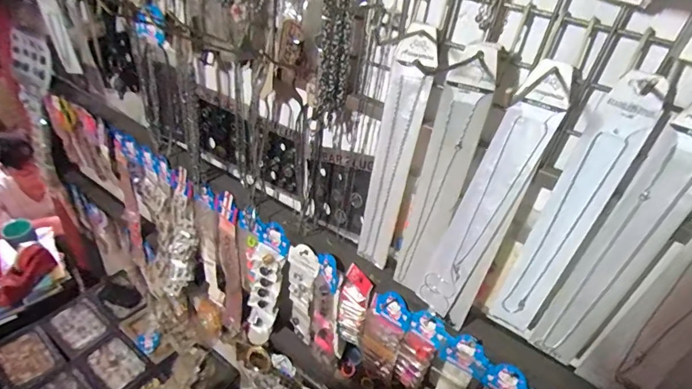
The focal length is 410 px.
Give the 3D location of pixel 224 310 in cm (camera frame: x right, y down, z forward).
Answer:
(-22.7, 21.6, 76.2)

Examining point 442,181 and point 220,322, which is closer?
point 442,181

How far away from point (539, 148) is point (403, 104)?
12.9 cm

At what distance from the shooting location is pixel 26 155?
66.98 inches

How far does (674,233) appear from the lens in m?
0.310

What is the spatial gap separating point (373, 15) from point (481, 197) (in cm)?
20.0

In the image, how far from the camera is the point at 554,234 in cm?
36.2

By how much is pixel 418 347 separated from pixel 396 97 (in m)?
0.293

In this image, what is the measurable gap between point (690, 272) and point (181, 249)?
27.63 inches

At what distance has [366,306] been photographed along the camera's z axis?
518mm

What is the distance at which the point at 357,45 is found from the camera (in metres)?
0.411

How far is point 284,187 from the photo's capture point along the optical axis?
1.913ft

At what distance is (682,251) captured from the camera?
0.308 metres

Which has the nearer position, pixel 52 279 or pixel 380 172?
pixel 380 172

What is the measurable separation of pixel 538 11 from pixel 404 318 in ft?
1.131

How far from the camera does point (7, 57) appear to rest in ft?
3.114

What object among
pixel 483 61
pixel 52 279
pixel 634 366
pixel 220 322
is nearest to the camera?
pixel 483 61

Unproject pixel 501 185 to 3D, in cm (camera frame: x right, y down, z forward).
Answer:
(13.9, -0.8, 36.6)

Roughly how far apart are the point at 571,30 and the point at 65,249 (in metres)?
2.117

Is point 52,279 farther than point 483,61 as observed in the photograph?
Yes

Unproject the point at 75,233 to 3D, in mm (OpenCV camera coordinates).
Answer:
(-1201, 172, 1814)

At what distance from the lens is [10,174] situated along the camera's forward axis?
1774 mm

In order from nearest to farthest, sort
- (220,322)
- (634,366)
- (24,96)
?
(634,366), (220,322), (24,96)
